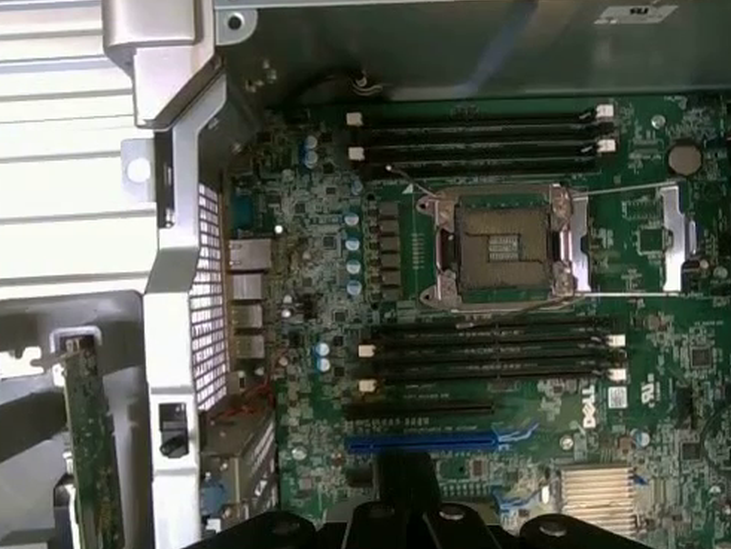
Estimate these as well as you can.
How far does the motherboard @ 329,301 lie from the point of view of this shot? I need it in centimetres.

35.8 cm

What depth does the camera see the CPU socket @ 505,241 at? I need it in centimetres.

35.8 cm

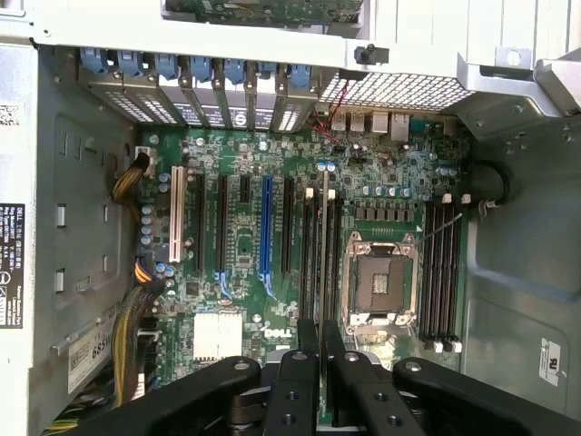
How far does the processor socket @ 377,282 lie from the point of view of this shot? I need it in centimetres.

35.5 cm

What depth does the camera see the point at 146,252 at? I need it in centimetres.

32.8 cm

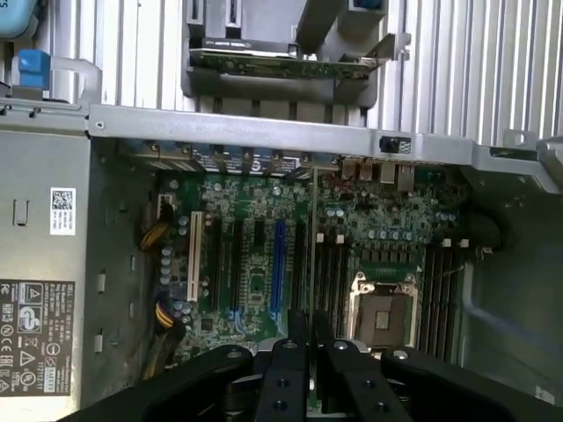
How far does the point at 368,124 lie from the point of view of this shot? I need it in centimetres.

38.2 cm

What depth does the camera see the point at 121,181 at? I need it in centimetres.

24.1 cm

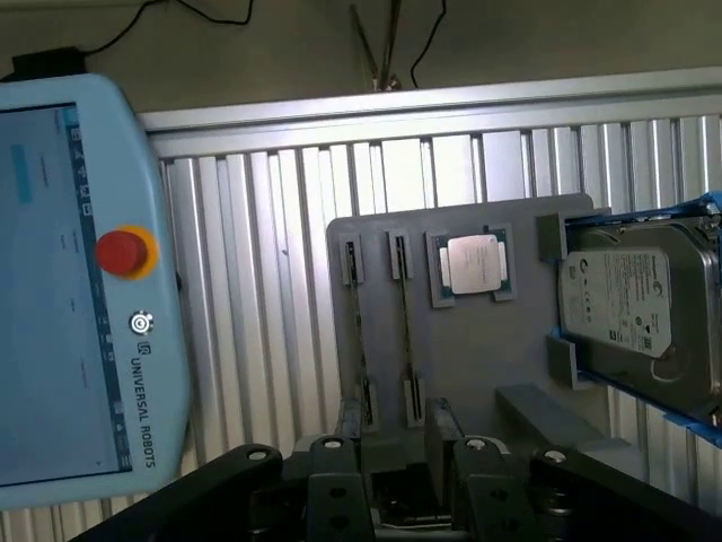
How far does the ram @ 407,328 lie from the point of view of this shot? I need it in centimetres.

34.0 cm

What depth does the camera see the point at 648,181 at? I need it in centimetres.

35.3 cm

